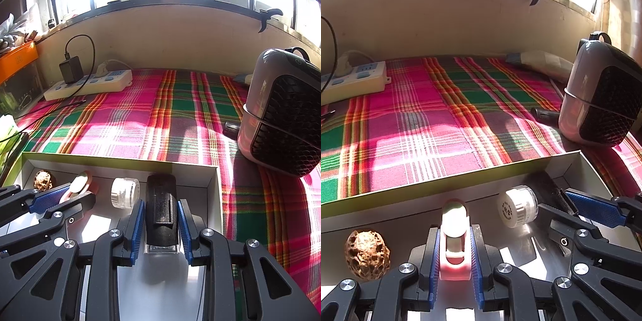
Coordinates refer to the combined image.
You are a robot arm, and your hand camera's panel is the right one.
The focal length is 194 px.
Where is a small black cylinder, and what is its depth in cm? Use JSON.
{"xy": [544, 115], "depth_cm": 22.4}
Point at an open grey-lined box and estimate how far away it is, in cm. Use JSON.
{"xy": [404, 188], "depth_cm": 11.3}
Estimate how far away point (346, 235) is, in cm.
12.0
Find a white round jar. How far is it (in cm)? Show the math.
Pixel: (518, 206)
Endpoints: (511, 188), (524, 224)
Size in pixels = √((524 - 511)² + (224 - 188)²) = 38 px
True size ≈ 2.5 cm
Distance = focal length × true size / size in pixels = 194 × 2.5 / 38 = 12.8 cm
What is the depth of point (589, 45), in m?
0.122
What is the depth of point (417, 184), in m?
0.114
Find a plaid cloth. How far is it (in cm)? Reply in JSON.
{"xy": [423, 131], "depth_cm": 19.2}
